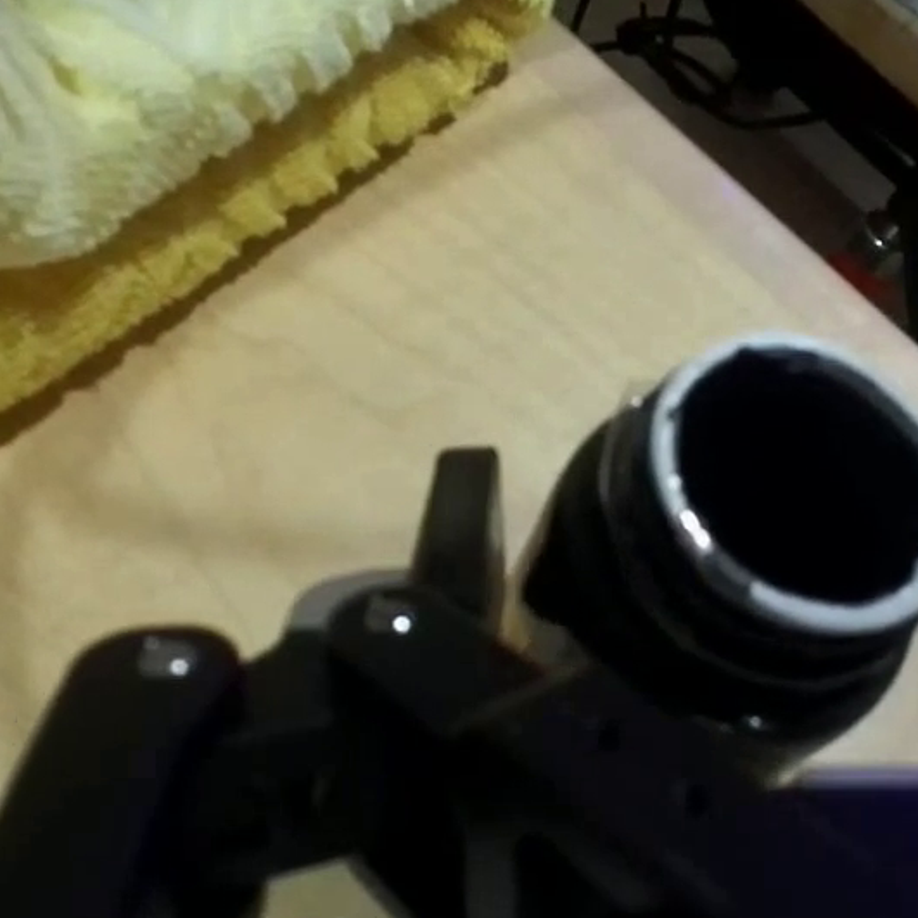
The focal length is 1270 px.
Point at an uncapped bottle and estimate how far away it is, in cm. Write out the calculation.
Location: (711, 611)
Opposite edges: (605, 423), (910, 642)
Size in pixels = √((910 - 605)² + (642 - 423)²) = 375 px
True size ≈ 4.1 cm
Depth = focal length × true size / size in pixels = 1270 × 4.1 / 375 = 13.9 cm
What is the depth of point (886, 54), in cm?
33.7
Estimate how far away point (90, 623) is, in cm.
19.1
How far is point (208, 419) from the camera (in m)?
0.214
